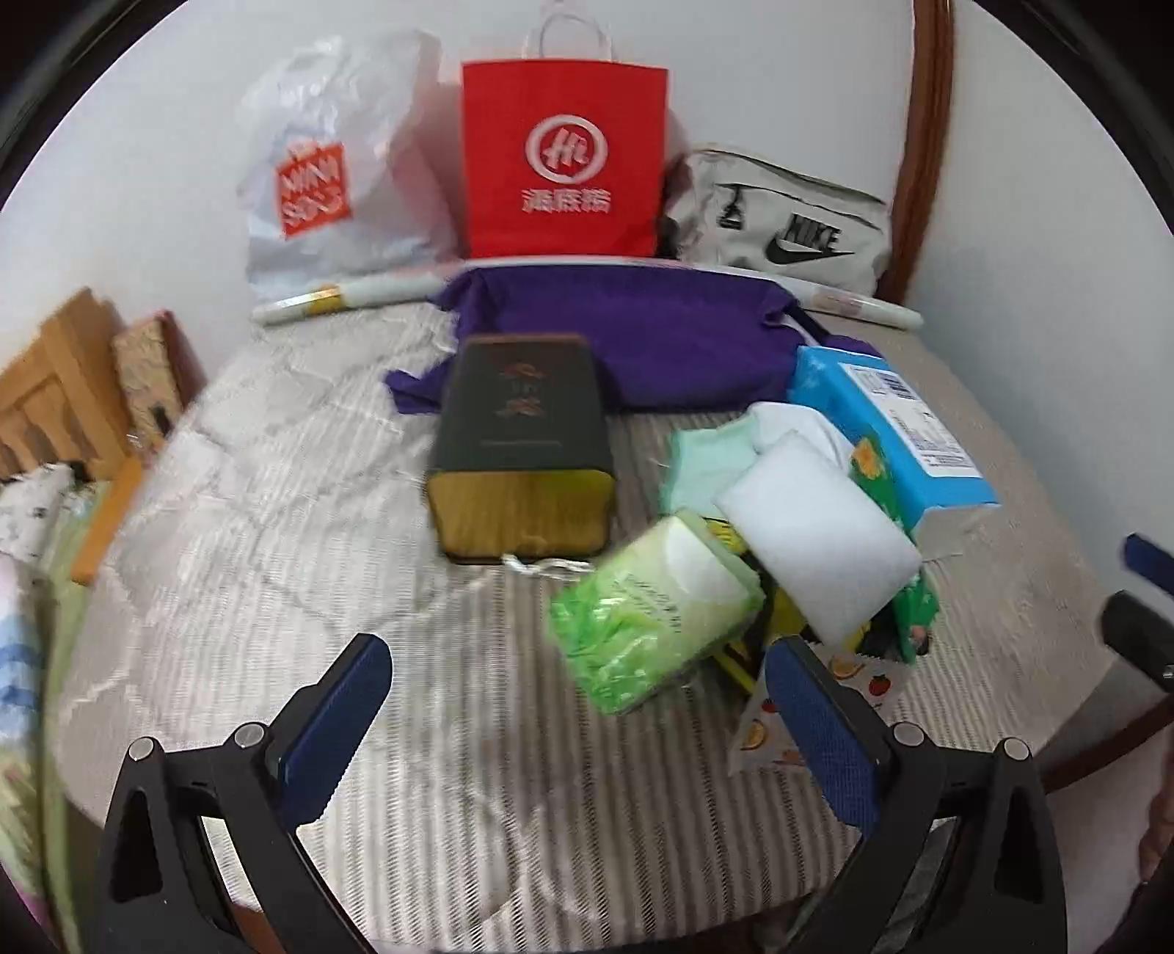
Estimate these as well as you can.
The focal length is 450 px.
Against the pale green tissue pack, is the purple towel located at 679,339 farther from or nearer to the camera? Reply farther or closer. farther
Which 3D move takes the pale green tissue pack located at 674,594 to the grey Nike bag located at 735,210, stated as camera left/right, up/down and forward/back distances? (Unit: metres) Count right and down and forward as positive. [+0.156, -0.397, +0.276]
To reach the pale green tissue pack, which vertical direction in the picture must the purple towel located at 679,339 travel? down
